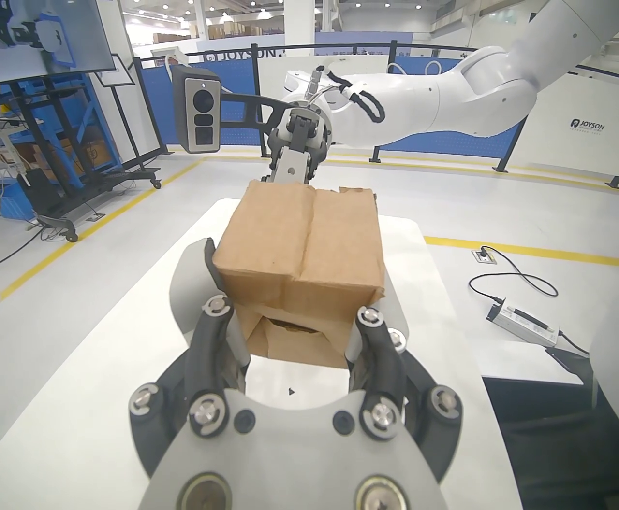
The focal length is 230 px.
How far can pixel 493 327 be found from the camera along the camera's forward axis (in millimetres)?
1051

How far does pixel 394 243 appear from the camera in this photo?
0.565 m

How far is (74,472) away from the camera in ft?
0.707

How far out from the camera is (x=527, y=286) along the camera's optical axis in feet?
4.027

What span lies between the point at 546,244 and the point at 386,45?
7.515ft

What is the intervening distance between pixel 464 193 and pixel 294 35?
361.9 centimetres

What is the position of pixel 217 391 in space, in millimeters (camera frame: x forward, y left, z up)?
(65, 22, -38)

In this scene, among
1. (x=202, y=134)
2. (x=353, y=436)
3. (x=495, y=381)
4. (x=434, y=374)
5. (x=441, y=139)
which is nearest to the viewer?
(x=353, y=436)

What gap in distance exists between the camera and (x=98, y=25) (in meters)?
1.675

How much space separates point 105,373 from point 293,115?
1.307 feet

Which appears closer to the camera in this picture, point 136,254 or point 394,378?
point 394,378

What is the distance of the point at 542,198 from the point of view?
2.012 meters

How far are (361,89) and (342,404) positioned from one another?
0.274m

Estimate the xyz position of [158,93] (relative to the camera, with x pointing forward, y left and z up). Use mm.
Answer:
(2827, 1760, 2129)

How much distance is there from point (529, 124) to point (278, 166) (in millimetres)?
3730

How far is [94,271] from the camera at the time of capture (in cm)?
137.0

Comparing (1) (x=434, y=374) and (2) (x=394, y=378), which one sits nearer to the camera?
(2) (x=394, y=378)

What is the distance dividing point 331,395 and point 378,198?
6.894 feet

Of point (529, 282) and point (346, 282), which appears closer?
point (346, 282)

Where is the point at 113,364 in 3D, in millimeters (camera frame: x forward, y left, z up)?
(315, 260, -150)

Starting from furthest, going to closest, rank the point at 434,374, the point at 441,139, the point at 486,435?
the point at 441,139
the point at 434,374
the point at 486,435

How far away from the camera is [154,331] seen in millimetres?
361

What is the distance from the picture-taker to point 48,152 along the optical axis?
5.485 feet
